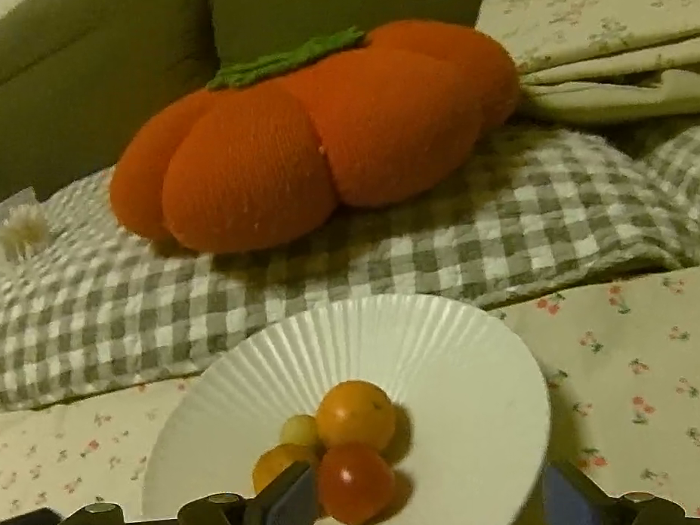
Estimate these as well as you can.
If the red tomato at pixel column 357, row 483 were picked up and set down at the white plate at pixel column 467, row 381, it would have traveled across the image to the right.
Toward the white plate at pixel column 467, row 381, the red tomato at pixel column 357, row 483 must move in the image in this vertical direction: up.
The small orange at pixel column 353, row 412, compared to the white plate at pixel column 467, row 381, appears on the left side in the image.
